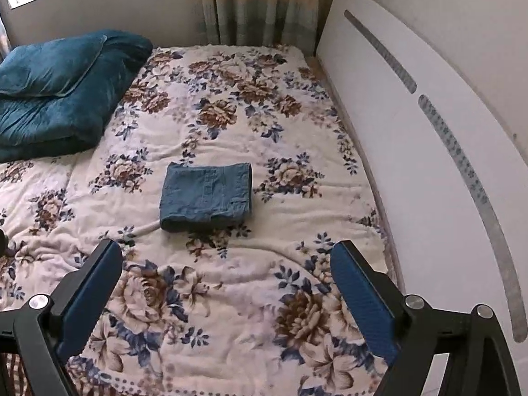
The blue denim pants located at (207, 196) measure 10.7 inches across.
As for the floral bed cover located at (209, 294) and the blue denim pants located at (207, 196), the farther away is the blue denim pants.
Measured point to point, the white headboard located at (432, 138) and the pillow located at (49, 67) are 60.3 inches apart.
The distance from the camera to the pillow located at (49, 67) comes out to 42.5 inches.
